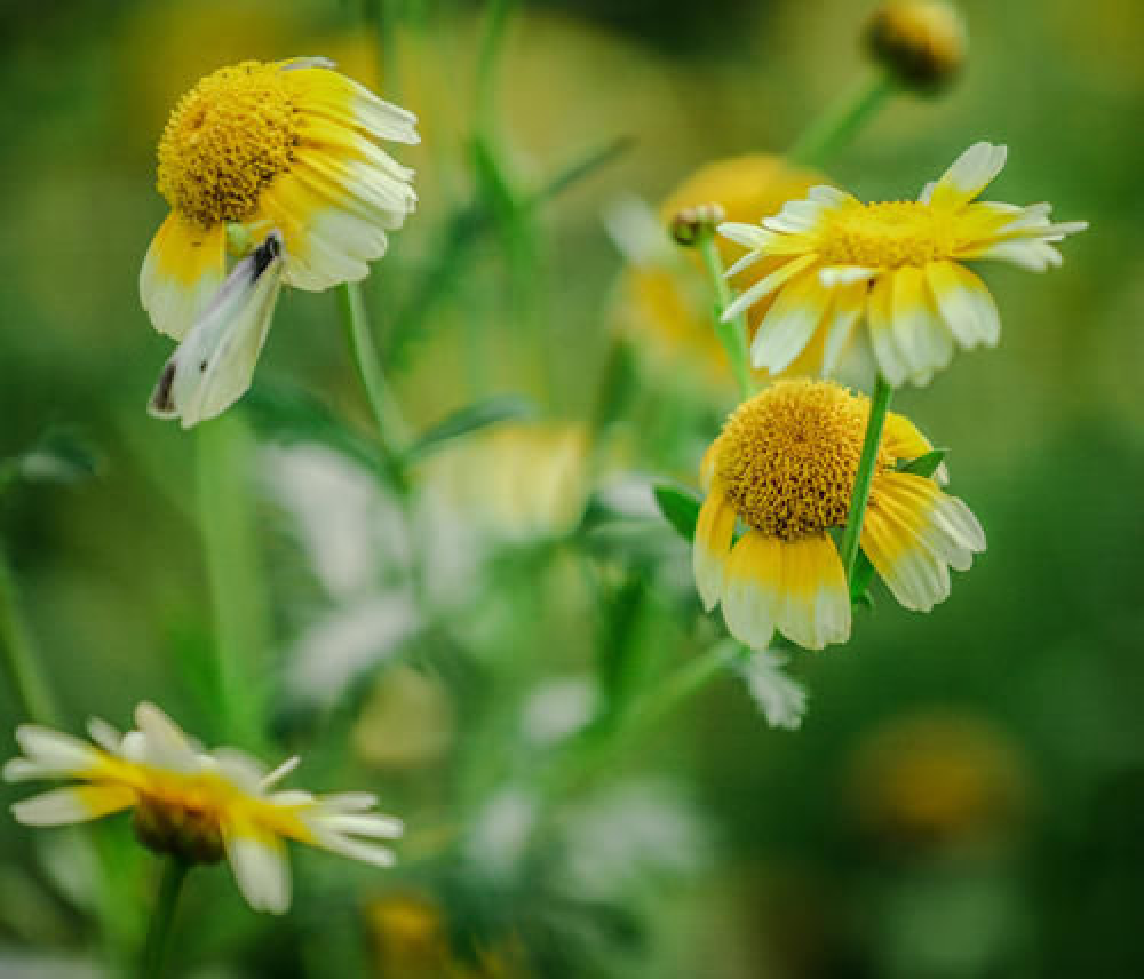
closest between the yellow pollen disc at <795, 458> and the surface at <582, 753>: the yellow pollen disc at <795, 458>
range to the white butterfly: 251 mm
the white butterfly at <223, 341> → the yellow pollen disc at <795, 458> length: 76 mm
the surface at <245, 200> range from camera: 266 mm
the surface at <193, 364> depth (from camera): 249 mm
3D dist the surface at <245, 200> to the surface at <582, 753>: 136 mm
